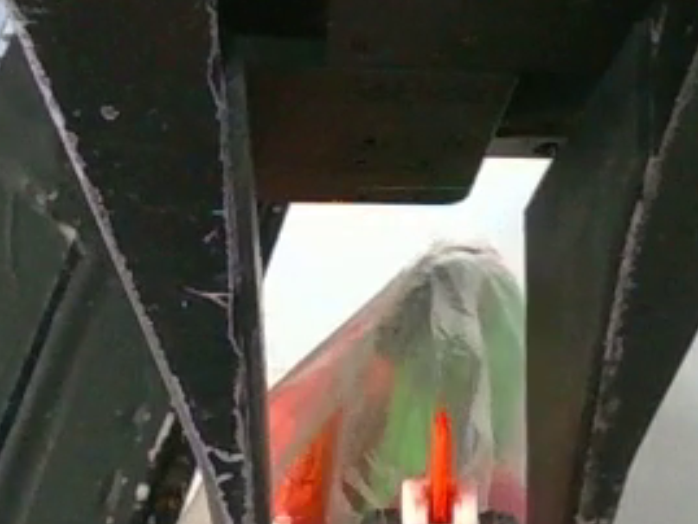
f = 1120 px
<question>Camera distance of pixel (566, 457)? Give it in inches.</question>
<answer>I'd say 6.2 inches.</answer>
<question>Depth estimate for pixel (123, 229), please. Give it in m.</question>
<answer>Estimated at 0.135 metres.</answer>
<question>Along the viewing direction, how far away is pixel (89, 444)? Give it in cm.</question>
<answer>The camera is 42.9 centimetres from pixel (89, 444).</answer>
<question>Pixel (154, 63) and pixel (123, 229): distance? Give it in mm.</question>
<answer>Approximately 23 millimetres.</answer>
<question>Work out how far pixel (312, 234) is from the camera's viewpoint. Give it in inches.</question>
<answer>Maybe 18.3 inches.</answer>
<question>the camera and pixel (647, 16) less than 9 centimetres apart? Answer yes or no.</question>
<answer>No.</answer>
